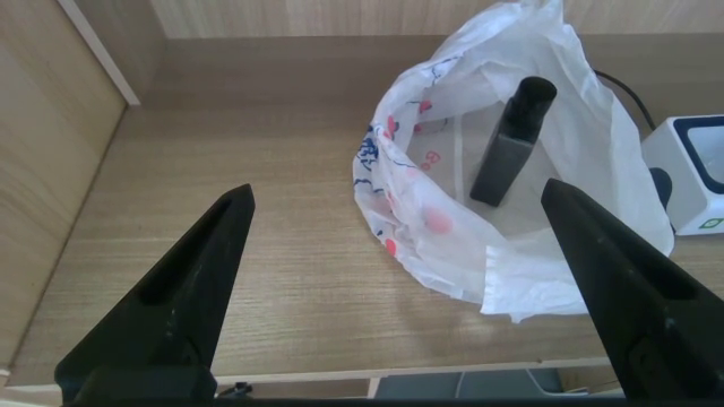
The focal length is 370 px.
Tell me the distance from the viewpoint to point (x=291, y=233). Use millimetres. Answer: 355 millimetres
Estimate depth: point (x=563, y=287). Use millimetres. Answer: 251 millimetres
How far does point (x=427, y=337) lie from the point of view of this shot? Use millimetres. Answer: 307 millimetres
Does point (x=600, y=121) sit beyond the 230 millimetres mark from the camera? True or false? Answer: true
closer one? point (x=184, y=364) / point (x=479, y=199) Answer: point (x=184, y=364)
What's the distance to point (x=277, y=35) from the camera position? Use millimetres. Answer: 539 millimetres
What's the spatial distance between point (x=563, y=287) and point (x=277, y=35)? Use millimetres. Answer: 494 millimetres
